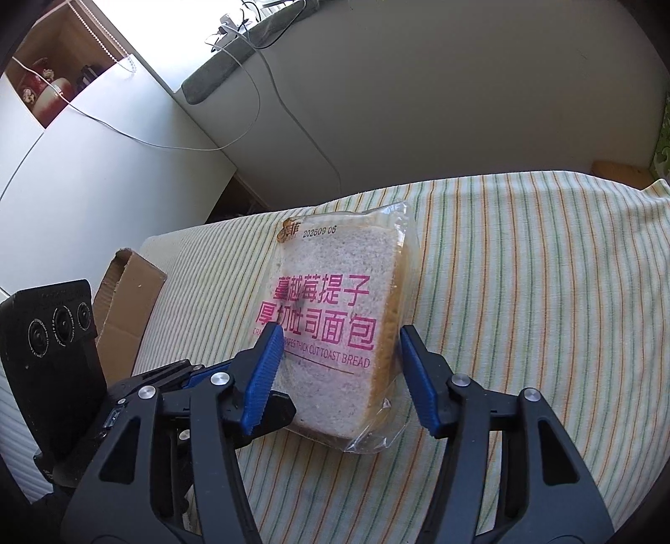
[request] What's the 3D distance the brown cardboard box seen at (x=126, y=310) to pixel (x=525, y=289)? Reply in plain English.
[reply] The segment joining the brown cardboard box seen at (x=126, y=310) and pixel (x=525, y=289) has a length of 39.7 centimeters.
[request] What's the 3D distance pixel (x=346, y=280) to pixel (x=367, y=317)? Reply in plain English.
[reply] The segment joining pixel (x=346, y=280) and pixel (x=367, y=317) has a length of 2.0 centimeters.
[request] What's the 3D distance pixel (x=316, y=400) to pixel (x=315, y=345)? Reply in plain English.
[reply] The segment joining pixel (x=316, y=400) and pixel (x=315, y=345) has a length of 2.5 centimeters.
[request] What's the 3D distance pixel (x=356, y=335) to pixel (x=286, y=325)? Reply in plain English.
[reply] The segment joining pixel (x=356, y=335) and pixel (x=286, y=325) has a length of 4.1 centimeters.
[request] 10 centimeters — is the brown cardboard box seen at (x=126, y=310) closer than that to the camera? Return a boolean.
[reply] false
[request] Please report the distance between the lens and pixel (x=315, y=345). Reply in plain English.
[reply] Relative to the camera, pixel (x=315, y=345) sits at a depth of 10.9 centimeters.
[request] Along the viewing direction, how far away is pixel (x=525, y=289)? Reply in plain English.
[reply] The camera sees pixel (x=525, y=289) at a depth of 11.0 centimeters.
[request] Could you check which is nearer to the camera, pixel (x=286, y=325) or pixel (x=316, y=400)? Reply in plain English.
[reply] Between pixel (x=286, y=325) and pixel (x=316, y=400), the one more in the foreground is pixel (x=316, y=400).
